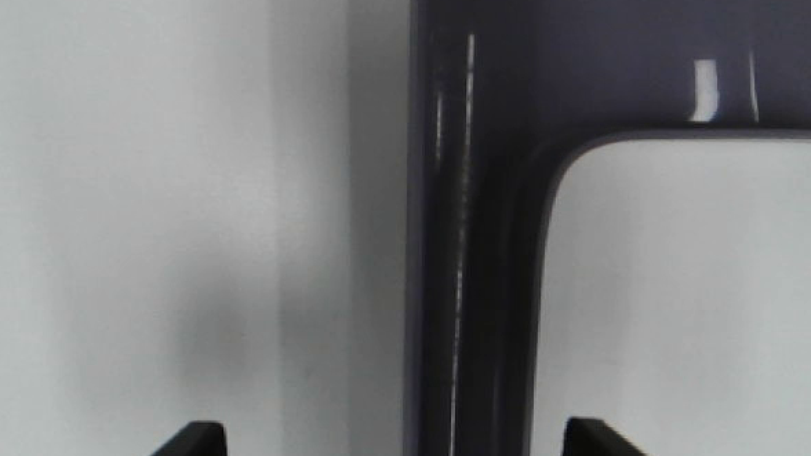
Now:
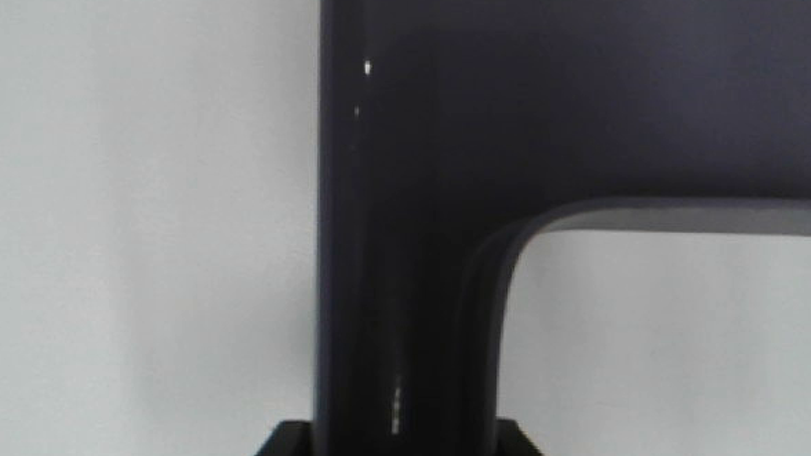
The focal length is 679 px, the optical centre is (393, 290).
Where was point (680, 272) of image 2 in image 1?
[699, 218]
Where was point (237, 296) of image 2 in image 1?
[210, 245]
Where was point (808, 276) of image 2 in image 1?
out of view
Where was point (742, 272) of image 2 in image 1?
[764, 218]
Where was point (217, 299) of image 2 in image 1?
[186, 248]
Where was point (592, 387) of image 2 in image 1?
[601, 344]
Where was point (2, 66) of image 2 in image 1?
out of view
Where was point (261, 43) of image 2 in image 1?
out of view
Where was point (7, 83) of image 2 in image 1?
out of view
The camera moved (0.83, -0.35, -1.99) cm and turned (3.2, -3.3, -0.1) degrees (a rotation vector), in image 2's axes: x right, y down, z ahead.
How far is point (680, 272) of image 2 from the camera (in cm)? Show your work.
Same point in image 1: (699, 218)
Lens distortion: small
Without the rotation = (699, 218) rotated by (-3.2, 3.3, 0.1) degrees = (746, 255)
Disparity in x = 746 - 680 = 66 px
Pixels from centre = 746 - 393 = 353 px
Depth = (focal length * move right - pixels from centre * move ahead) / disparity = (679 * 0.83 - 353 * (-1.99)) / 66 = (563.57 - (-702.47)) / 66 = 1266.04 / 66 = 19.2 cm
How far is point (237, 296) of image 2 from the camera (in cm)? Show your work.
Same point in image 1: (210, 245)
Lens distortion: small
Without the rotation = (210, 245) rotated by (-3.2, 3.3, 0.1) degrees = (252, 283)
Disparity in x = 252 - 237 = 15 px
Pixels from centre = 252 - 393 = -141 px
Depth = (focal length * move right - pixels from centre * move ahead) / disparity = (679 * 0.83 - (-141) * (-1.99)) / 15 = (563.57 - 280.59) / 15 = 282.98 / 15 = 18.9 cm
